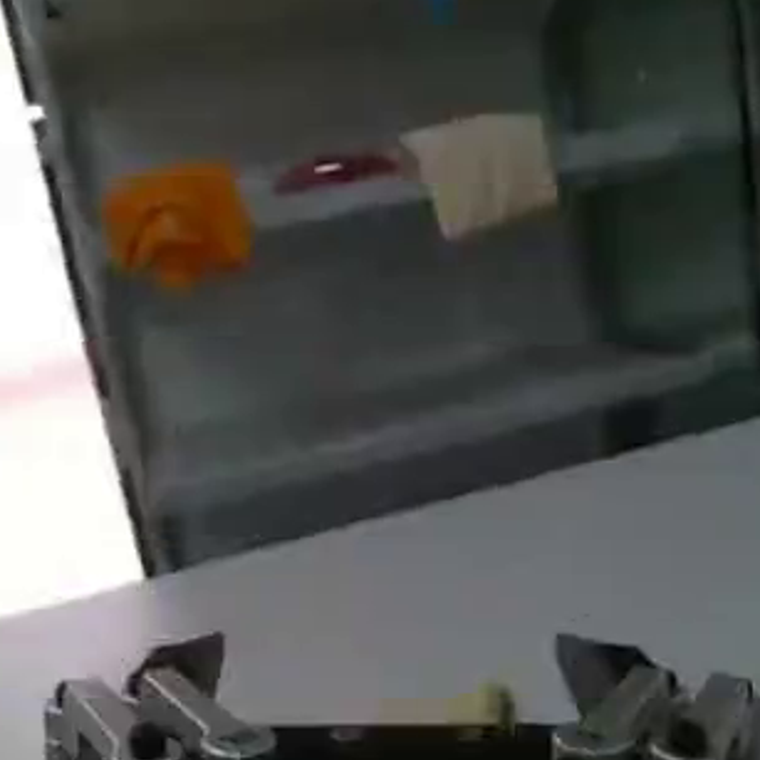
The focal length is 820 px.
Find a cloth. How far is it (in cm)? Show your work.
Position in the image: (483, 164)
Edge pixels: (469, 120), (502, 221)
Apparent span = sqrt((502 - 469)**2 + (221 - 120)**2) = 106 px
True span ~ 15.0 cm
Distance = focal length * true span / apparent span = 820 * 15.0 / 106 = 116.0 cm
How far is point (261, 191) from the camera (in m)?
1.26
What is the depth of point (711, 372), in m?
1.31
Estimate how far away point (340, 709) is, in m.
0.40
